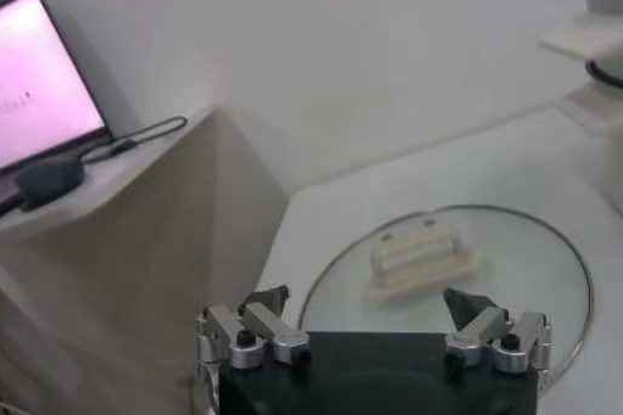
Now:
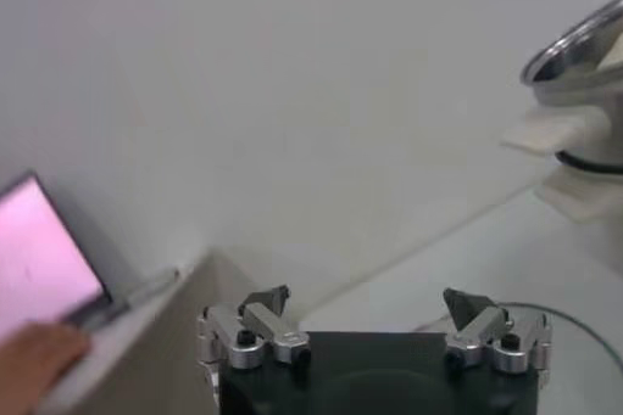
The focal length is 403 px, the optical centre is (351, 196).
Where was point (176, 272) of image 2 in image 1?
[180, 119]
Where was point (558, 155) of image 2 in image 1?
[589, 68]
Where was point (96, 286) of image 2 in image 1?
[96, 118]
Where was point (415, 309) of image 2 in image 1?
[405, 199]
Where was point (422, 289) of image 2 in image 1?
[415, 182]
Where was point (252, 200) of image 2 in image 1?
[265, 64]
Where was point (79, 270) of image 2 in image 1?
[80, 99]
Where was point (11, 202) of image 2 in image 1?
[11, 14]
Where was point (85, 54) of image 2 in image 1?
out of view
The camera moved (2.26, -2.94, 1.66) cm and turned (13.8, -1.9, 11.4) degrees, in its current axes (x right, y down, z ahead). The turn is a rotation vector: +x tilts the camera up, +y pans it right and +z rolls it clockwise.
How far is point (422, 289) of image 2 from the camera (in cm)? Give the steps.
Match in image 1: (415, 182)
Lens distortion: small
Corrected for the turn = (415, 182) rotated by (-13.8, 1.9, -11.4) degrees = (436, 266)
Shift in y = 266 − 289 = -23 px
Pixels from centre = 266 − 196 = 70 px
Depth = (focal length × move down − pixels from centre × move ahead) / shift = (403 × (-2.94) − 70 × 1.66) / (-23) = (-1184.82 − 116.2) / (-23) = -1301.02 / (-23) = 56.6 cm
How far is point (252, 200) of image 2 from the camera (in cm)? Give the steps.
Match in image 1: (265, 64)
Lens distortion: small
Corrected for the turn = (265, 64) rotated by (-13.8, 1.9, -11.4) degrees = (268, 182)
Shift in y = 182 − 200 = -18 px
Pixels from centre = 182 − 196 = -14 px
Depth = (focal length × move down − pixels from centre × move ahead) / shift = (403 × (-2.94) − (-14) × 1.66) / (-18) = (-1184.82 − (-23.24)) / (-18) = -1161.58 / (-18) = 64.5 cm
